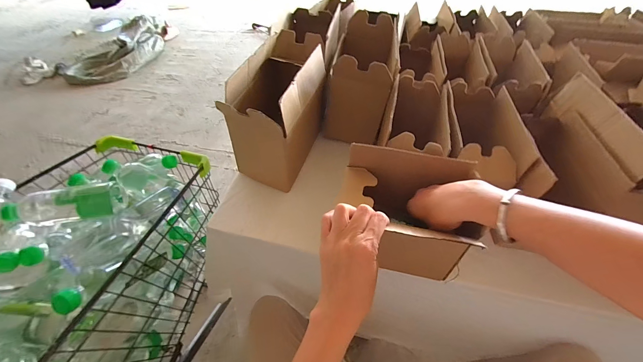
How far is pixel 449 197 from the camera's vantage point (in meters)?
0.342

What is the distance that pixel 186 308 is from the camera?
2.203ft

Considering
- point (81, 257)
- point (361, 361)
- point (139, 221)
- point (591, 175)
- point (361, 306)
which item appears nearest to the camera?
point (361, 306)

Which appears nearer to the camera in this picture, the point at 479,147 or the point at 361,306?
the point at 361,306

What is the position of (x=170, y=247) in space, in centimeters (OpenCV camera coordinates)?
(-31.5, 14.0, 58.7)

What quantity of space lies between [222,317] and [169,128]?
4.452 ft

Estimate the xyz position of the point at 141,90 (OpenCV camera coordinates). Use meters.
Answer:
(-1.437, -0.721, 2.241)

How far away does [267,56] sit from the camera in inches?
23.00

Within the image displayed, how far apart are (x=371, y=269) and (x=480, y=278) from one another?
13.21 inches

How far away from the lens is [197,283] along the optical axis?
71.8 centimetres

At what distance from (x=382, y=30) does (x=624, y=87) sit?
507 millimetres

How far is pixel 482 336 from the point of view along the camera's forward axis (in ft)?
2.533

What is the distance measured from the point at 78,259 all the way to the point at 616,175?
0.851 metres

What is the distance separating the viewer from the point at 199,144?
5.989 feet

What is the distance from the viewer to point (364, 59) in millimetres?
723

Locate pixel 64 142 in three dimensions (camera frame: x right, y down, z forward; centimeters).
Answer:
(-166.8, -24.7, 181.9)

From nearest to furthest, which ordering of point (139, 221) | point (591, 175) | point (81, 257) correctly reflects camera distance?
1. point (591, 175)
2. point (81, 257)
3. point (139, 221)

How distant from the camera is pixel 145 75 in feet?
7.735

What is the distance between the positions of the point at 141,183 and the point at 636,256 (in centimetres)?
77.1

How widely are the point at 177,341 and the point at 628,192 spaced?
877mm

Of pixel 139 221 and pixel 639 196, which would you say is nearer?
pixel 639 196

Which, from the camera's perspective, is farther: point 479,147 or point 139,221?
point 139,221

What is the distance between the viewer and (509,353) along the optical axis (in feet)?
2.393
